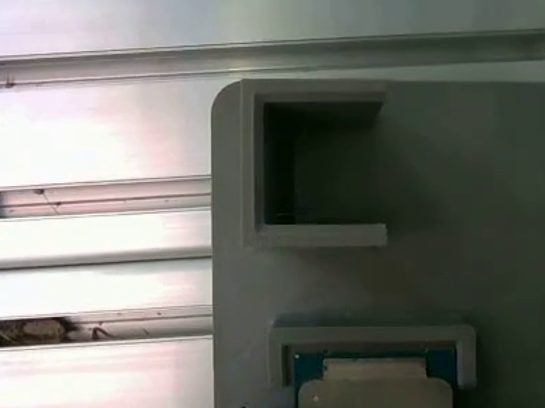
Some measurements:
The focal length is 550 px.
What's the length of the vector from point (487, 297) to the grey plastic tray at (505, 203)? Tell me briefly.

Somewhere around 0.029 m.

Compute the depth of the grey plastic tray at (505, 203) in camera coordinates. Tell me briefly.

The depth is 0.157 m.

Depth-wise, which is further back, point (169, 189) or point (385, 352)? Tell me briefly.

The farther one is point (169, 189).

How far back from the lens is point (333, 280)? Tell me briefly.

Close to 0.161 m.

